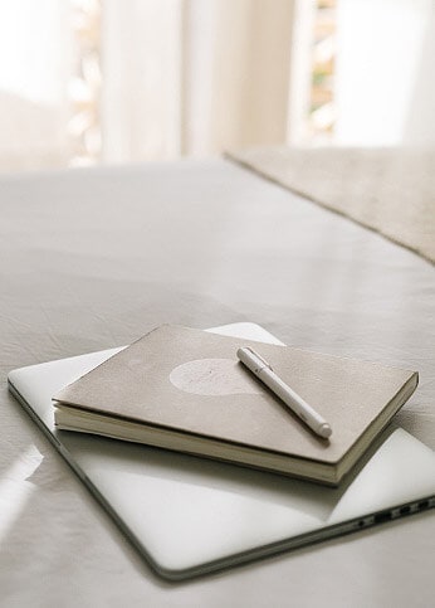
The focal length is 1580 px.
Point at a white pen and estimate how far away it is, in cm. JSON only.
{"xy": [283, 392], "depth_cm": 111.5}
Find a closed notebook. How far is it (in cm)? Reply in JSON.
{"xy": [235, 403], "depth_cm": 111.4}
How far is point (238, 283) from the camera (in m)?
1.489
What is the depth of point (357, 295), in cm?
147.3
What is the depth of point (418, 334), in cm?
136.9
